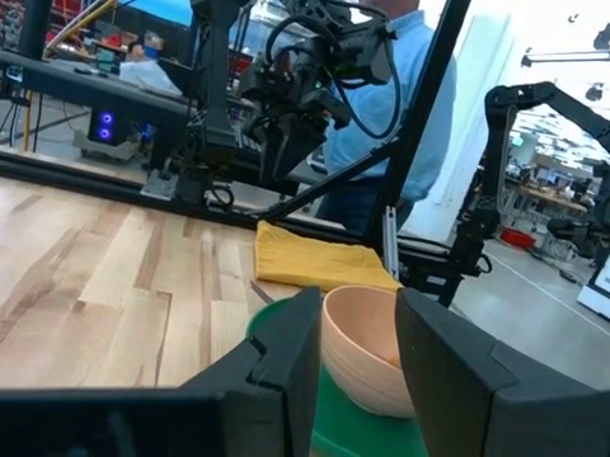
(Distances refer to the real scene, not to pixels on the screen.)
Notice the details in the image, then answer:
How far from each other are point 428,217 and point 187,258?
378.9cm

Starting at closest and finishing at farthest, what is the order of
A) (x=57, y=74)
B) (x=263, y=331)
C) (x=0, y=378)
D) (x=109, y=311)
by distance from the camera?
1. (x=263, y=331)
2. (x=0, y=378)
3. (x=109, y=311)
4. (x=57, y=74)

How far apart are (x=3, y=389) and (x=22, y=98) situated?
3.971ft

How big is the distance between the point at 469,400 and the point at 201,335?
36.3cm

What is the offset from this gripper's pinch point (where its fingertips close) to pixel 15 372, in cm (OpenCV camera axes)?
(-22.0, 8.2, 18.9)

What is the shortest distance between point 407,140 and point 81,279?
0.579 m

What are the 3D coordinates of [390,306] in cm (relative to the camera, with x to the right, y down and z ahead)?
(9.1, 8.3, 43.2)

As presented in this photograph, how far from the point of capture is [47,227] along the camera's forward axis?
489 millimetres

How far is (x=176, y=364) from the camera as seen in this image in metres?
0.351

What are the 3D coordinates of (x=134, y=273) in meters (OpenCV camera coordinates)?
(-0.186, 0.049, 0.457)

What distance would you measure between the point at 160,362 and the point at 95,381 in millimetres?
52

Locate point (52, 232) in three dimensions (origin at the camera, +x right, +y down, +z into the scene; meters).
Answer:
(-0.290, 0.005, 0.483)

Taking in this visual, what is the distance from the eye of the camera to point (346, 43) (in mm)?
495

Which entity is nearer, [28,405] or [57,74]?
[28,405]

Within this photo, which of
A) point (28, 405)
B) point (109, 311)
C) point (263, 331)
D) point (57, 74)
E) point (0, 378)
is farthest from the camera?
point (57, 74)

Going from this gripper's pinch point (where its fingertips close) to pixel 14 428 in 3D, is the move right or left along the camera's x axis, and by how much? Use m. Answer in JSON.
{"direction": "left", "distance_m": 0.040}

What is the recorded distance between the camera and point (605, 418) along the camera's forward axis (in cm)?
3.6

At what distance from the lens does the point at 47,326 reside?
347mm

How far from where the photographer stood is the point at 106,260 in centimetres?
46.4

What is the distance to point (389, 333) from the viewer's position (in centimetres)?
42.4

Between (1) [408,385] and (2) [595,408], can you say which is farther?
(1) [408,385]

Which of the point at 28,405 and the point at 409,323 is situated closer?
the point at 28,405

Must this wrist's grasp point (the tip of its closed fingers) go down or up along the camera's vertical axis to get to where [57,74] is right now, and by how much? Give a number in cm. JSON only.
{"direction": "up", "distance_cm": 43.2}

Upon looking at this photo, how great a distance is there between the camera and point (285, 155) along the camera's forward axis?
512 millimetres

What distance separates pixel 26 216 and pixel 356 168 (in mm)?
548

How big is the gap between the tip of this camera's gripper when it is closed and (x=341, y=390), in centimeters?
27.9

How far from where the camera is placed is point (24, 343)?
1.064ft
